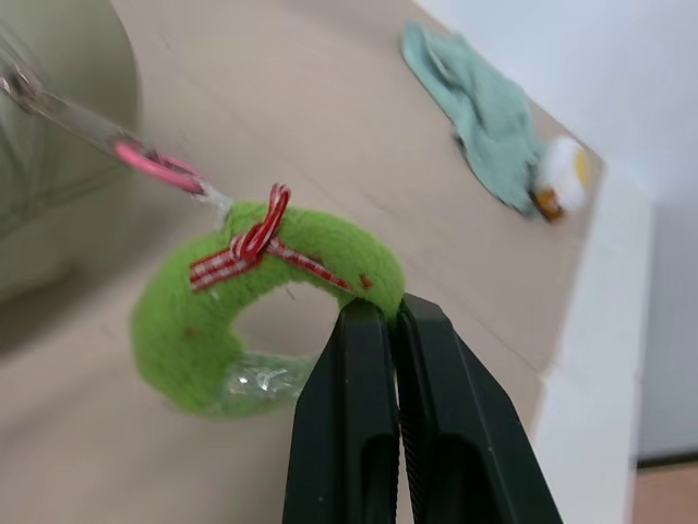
does the surface at column 584, row 276 sit closer to the lens than the surface at column 612, row 381 does
[a] No [b] Yes
-> a
Measure how much further back the surface at column 560, row 175 is relative to the surface at column 238, row 262.
[a] 0.213 m [b] 0.343 m
-> b
What distance separates the surface at column 347, row 301 from the camera?
[a] 0.028 m [b] 0.050 m [c] 0.016 m [d] 0.089 m
-> d
For this photo, is the surface at column 461, row 100 or the surface at column 621, row 445 closer to the camera?
[a] the surface at column 461, row 100 [b] the surface at column 621, row 445
-> b
How far apart, point to point, are the surface at column 584, row 276 and the surface at column 238, row 262?
[a] 0.205 m [b] 0.046 m [c] 0.430 m [d] 0.097 m
-> c
Work out how far the surface at column 612, row 381 is from the surface at column 560, row 175.
[a] 1.503 m [b] 0.769 m [c] 0.393 m [d] 0.201 m
-> d
